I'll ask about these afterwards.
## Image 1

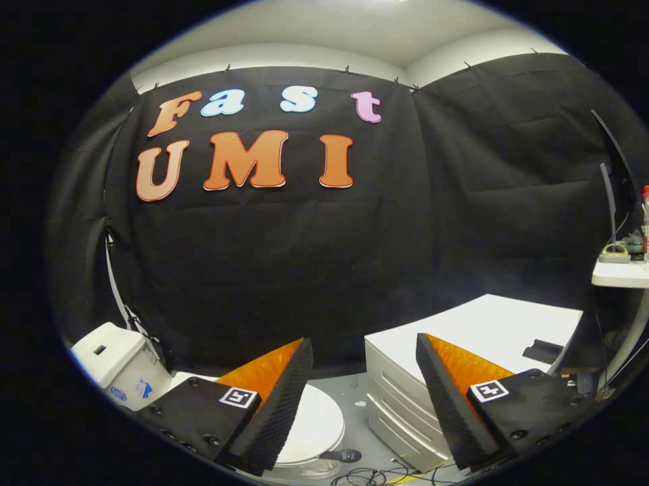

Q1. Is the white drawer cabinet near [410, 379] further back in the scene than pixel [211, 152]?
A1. no

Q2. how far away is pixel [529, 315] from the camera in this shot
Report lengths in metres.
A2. 0.390

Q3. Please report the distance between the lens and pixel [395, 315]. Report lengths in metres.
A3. 1.212

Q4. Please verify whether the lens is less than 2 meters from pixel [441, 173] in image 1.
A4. yes

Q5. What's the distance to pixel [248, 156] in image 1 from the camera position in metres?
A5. 0.973

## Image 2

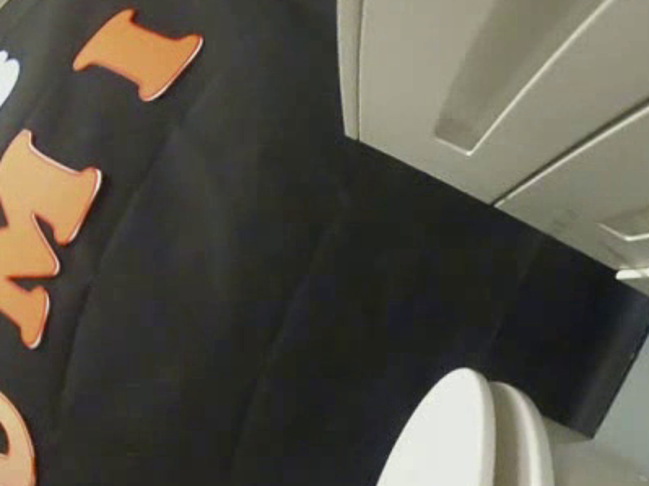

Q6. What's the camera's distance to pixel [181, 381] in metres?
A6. 1.095

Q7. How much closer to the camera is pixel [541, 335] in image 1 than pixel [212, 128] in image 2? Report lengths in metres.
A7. 0.800

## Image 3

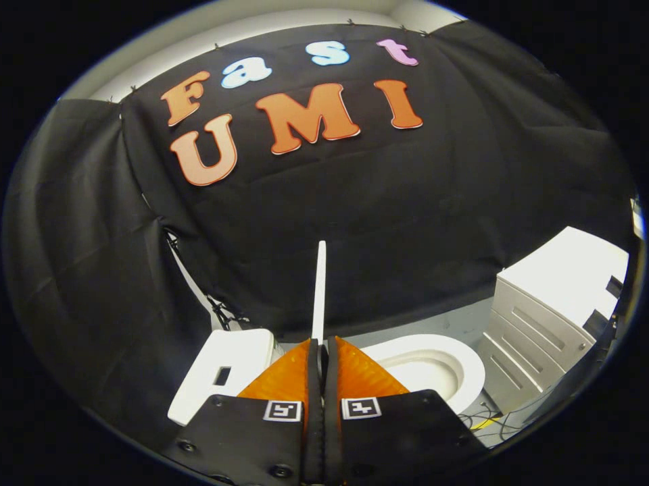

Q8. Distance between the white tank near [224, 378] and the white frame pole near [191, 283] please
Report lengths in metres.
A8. 0.891

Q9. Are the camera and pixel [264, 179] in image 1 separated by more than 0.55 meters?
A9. yes

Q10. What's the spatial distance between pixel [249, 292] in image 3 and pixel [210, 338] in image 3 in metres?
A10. 0.697

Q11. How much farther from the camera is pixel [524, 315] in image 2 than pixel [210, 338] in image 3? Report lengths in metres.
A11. 0.605

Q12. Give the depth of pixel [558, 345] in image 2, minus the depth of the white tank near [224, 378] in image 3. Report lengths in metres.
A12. 0.763

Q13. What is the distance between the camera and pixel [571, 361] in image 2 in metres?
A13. 1.113

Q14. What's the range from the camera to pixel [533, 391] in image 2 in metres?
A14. 1.120

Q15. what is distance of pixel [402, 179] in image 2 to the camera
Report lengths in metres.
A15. 1.071

